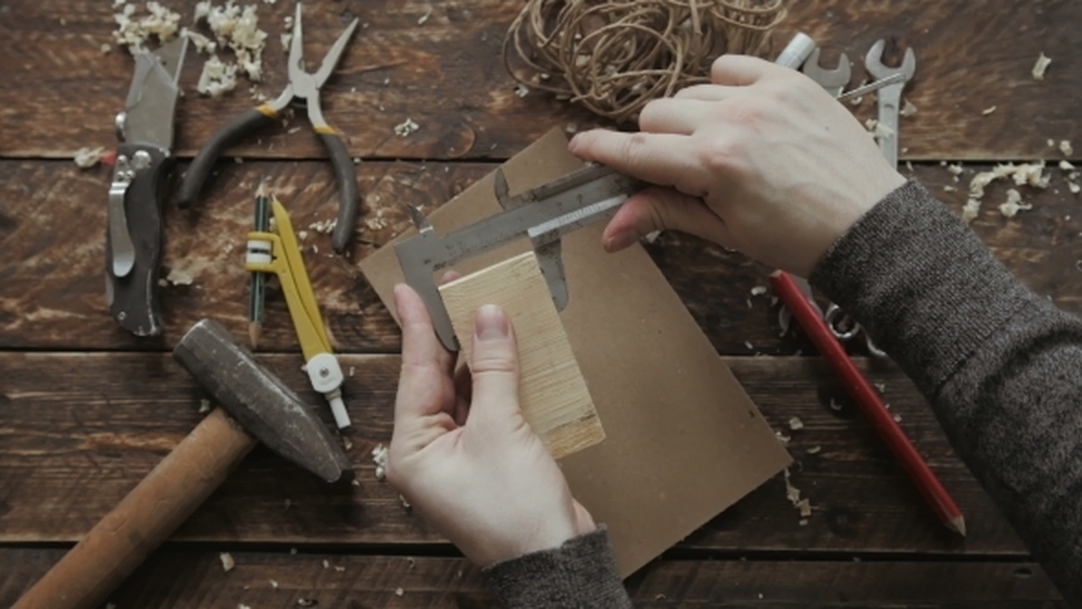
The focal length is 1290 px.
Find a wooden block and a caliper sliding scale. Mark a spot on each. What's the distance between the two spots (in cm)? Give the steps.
Wooden block: pixel (536, 351), depth ≈ 61.2 cm
Caliper sliding scale: pixel (510, 226), depth ≈ 62.3 cm
Offset in the image plane ≈ 6.1 cm
Depth offset = 62.3 - 61.2 = 1.1 cm
Total distance = sqrt(offset in the image plane^2 + depth offset^2) = sqrt(6.1^2 + 1.1^2) = 6.2 cm
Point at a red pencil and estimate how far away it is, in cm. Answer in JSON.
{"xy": [868, 402], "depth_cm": 69.2}
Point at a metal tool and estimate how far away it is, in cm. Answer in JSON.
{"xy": [142, 191], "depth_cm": 71.0}
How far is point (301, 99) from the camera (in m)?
0.73
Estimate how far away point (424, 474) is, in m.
0.60
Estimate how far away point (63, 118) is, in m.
0.73
